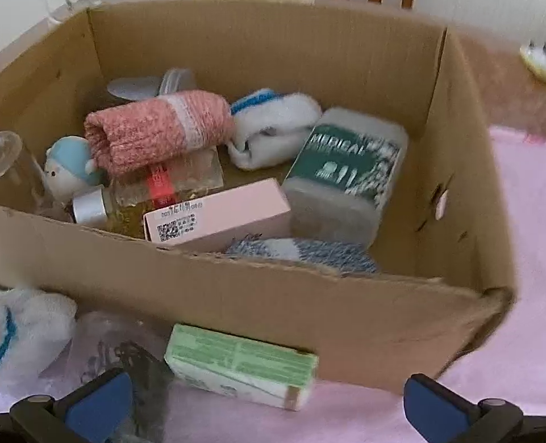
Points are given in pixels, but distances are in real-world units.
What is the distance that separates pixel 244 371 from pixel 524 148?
0.323 meters

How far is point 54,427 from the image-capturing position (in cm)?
6.9

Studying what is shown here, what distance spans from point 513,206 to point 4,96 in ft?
1.217

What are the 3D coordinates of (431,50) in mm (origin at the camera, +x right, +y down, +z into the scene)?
(110, -124, 266)

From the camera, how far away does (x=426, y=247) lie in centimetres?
24.4

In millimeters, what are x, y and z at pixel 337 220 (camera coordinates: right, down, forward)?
(37, -1, 239)

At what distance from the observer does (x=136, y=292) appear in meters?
0.163

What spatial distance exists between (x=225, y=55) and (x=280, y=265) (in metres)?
0.235

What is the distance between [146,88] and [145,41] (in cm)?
4.4

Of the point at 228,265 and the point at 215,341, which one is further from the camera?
the point at 215,341

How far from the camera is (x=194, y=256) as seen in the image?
13.2 cm

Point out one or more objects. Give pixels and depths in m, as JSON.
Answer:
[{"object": "pink carton", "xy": [220, 220], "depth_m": 0.224}, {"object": "pink rolled sock", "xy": [159, 129], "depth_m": 0.237}, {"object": "white sock roll", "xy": [274, 127], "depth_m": 0.278}, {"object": "open cardboard box", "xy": [227, 308], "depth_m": 0.155}, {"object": "flat green packet", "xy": [240, 364], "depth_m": 0.166}, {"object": "small figurine", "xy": [71, 168], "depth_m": 0.260}]

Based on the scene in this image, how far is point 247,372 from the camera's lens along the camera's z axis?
164mm

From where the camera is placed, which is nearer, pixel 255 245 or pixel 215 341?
pixel 215 341

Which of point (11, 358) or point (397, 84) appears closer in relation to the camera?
point (11, 358)

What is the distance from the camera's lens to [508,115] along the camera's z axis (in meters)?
0.375

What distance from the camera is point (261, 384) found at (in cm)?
16.3

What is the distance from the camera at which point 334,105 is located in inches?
12.69
